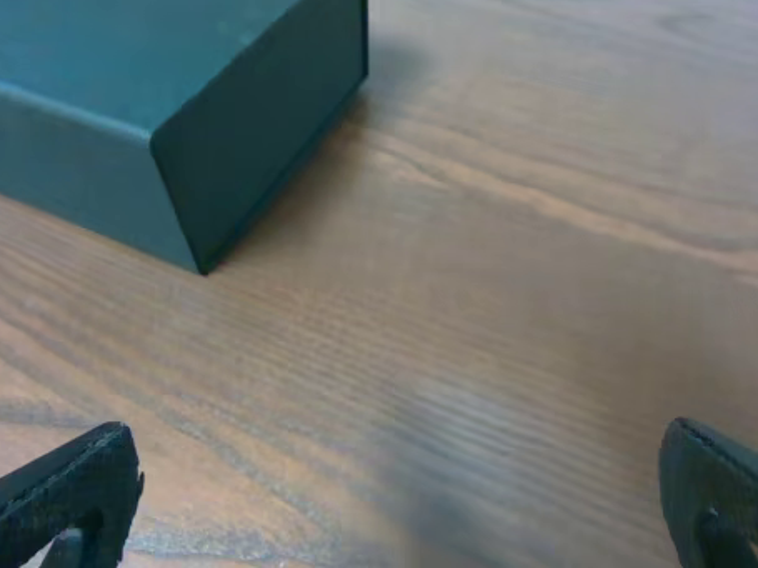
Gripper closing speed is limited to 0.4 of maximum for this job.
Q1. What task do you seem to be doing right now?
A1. Unclear; possibly approaching a dark box

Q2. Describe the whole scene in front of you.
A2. I see a wooden surface with visible grain filling most of the view. A dark green, box-like object with straight edges is at the upper left, partly out of frame. My dark gripper fingers are apart at the lower left and lower right, with nothing between them but the bare surface.

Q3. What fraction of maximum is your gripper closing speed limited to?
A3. My gripper closing speed is limited to 0.4 of maximum.

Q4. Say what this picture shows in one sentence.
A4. A dark green, box-like object sits on a brown wooden surface, with the tips of my two gripper fingers visible at the bottom corners.

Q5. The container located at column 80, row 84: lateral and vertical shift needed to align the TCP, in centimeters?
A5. left by 12.0, up by 4.9

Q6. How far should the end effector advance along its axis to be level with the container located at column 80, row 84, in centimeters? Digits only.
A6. 14.4

